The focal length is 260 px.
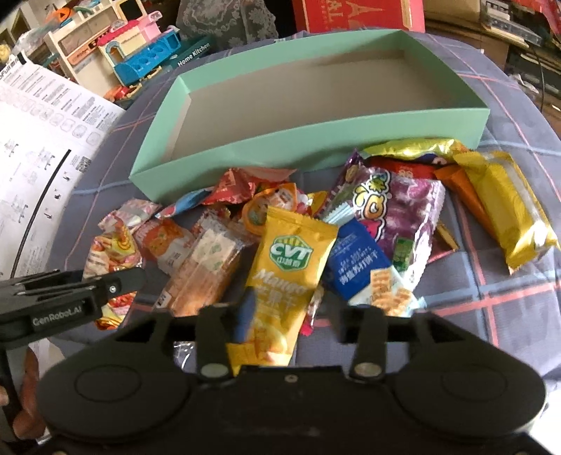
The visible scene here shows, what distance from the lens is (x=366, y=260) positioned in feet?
0.56

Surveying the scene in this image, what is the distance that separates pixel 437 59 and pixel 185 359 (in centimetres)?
43.7

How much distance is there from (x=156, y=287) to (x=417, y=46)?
1.511 feet

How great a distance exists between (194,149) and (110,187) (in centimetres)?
16.2

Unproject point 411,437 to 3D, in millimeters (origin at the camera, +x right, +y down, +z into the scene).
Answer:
(22, 38, 33)

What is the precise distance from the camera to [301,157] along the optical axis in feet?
0.79

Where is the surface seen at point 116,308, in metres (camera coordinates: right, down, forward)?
(-0.130, 0.058, 0.157)

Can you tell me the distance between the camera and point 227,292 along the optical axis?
0.665 ft

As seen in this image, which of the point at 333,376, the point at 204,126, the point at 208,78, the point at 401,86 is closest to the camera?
the point at 333,376

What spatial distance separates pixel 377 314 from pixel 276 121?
0.913ft

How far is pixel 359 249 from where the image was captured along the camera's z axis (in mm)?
173

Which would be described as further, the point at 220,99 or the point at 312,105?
the point at 220,99

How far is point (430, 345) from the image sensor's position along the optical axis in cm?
6.0

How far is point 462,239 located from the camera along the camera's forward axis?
18.6 centimetres

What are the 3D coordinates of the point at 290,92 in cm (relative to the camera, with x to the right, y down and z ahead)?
(0.1, -19.4, 33.0)

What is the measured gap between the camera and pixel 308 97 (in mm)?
315

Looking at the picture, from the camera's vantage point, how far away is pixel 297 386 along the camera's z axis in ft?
0.17

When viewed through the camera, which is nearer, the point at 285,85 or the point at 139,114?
the point at 285,85

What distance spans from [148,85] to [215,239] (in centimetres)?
78.2

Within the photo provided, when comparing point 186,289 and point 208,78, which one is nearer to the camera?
point 186,289

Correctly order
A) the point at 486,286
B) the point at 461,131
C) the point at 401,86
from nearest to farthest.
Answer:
the point at 486,286 → the point at 461,131 → the point at 401,86

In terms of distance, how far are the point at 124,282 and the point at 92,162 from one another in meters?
0.40

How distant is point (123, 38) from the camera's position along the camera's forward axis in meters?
0.60
